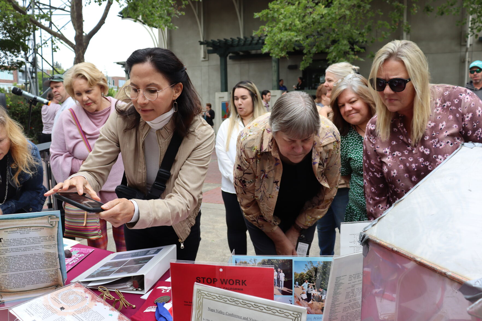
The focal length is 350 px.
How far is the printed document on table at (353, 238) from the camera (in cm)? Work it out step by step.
Endpoints: (355, 221), (355, 253)
Physical size ≈ 10.9 cm
Apparent size = 253 - 221 = 32 px
Distance from the camera = focal length · physical size / apparent size = 350 · 10.9 / 32 = 119.2 cm
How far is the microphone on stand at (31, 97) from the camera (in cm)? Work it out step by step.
Endpoints: (12, 89), (50, 102)
Physical size ≈ 39.5 cm
Apparent size = √((50 - 12)² + (102 - 89)²) = 40 px
Distance from the camera = focal length · physical size / apparent size = 350 · 39.5 / 40 = 345.6 cm
